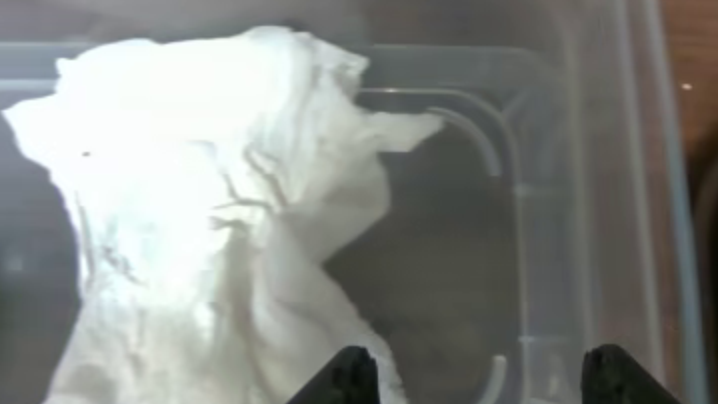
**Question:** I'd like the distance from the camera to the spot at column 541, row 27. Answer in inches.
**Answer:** 8.4 in

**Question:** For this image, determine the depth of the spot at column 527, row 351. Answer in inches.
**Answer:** 7.5 in

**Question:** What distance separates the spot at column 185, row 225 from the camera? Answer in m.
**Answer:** 0.187 m

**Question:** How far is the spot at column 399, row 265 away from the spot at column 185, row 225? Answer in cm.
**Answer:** 6.1 cm

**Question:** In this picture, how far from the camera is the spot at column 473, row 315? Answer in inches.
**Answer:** 7.7 in

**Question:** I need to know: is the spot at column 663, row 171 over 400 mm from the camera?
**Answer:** No

